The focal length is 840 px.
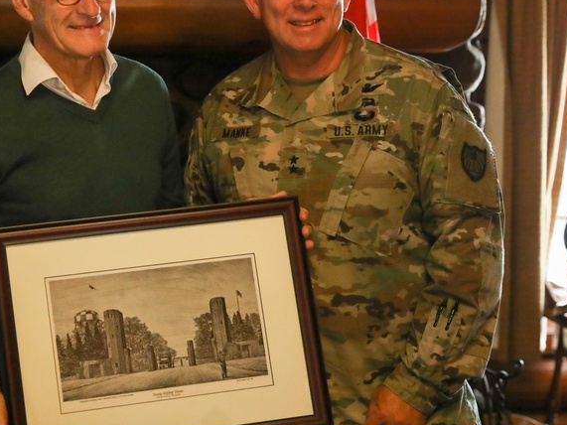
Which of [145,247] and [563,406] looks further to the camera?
[563,406]

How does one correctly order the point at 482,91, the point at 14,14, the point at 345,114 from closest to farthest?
the point at 345,114 → the point at 14,14 → the point at 482,91

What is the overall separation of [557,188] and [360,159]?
196 centimetres

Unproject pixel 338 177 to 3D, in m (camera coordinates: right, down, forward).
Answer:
(0.10, -0.07, 1.62)

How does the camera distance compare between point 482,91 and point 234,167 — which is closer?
point 234,167

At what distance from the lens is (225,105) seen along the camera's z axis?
1.74 m

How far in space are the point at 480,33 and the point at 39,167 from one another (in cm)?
216

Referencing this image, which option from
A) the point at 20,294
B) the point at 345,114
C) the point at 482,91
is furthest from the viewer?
the point at 482,91

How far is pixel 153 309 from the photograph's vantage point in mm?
1425

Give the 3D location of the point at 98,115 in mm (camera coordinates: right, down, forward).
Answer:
(-357, -187, 1601)

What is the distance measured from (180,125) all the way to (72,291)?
151 centimetres

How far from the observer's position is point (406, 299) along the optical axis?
65.2 inches

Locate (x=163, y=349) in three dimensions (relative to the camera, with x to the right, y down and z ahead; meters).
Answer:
(-0.20, 0.23, 1.42)

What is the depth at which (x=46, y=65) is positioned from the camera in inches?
61.2

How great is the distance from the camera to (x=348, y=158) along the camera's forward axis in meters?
1.62

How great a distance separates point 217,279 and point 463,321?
1.48ft

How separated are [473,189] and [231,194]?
0.47 meters

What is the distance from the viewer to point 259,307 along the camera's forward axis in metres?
1.47

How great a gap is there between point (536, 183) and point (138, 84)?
1.97 metres

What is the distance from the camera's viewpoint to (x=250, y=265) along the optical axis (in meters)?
1.48

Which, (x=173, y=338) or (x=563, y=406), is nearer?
(x=173, y=338)

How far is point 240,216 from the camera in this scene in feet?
4.87

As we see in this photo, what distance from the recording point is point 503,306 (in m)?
3.27
